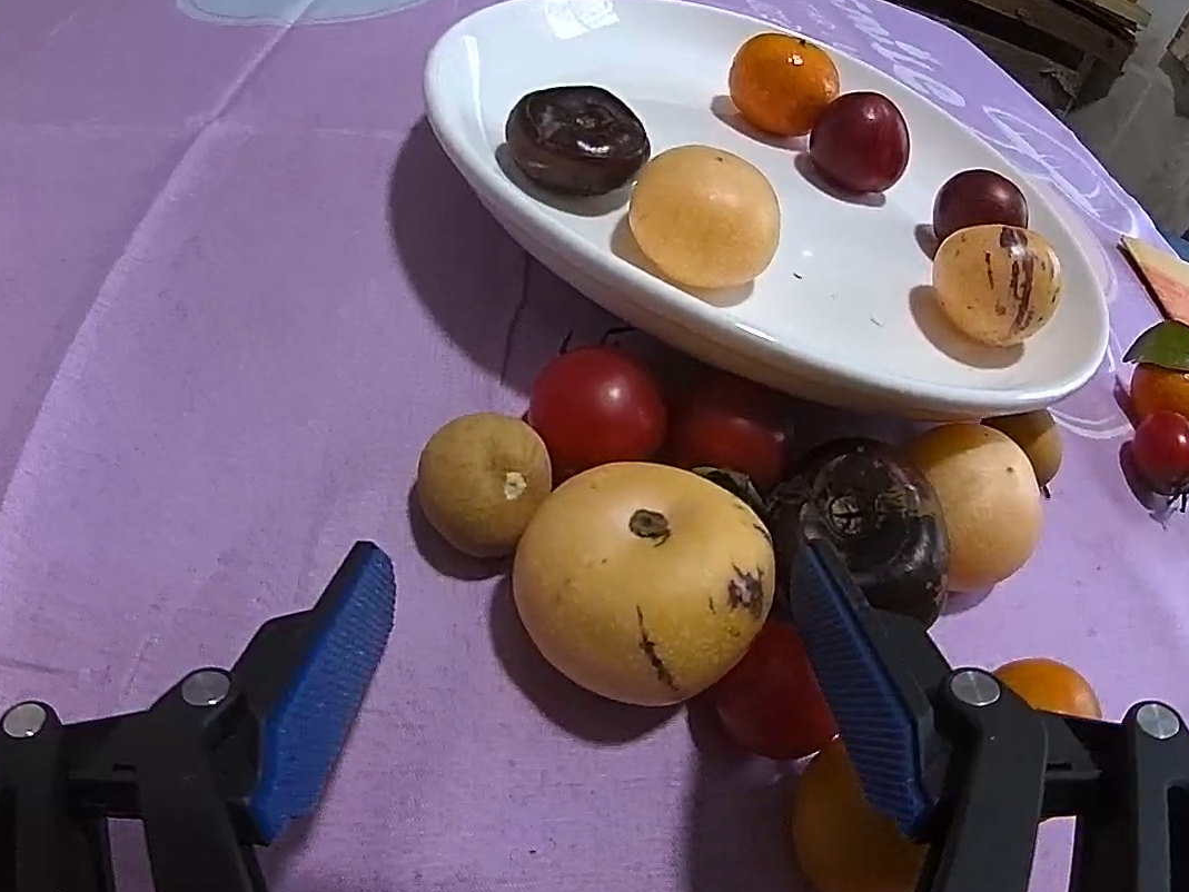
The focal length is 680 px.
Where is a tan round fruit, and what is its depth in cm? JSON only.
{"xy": [638, 566], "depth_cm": 10.5}
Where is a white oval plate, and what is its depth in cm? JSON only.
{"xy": [843, 320], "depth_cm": 19.5}
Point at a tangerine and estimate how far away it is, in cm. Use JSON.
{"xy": [781, 79], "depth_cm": 25.5}
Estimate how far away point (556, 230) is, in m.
0.14
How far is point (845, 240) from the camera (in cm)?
23.0
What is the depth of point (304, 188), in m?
0.21
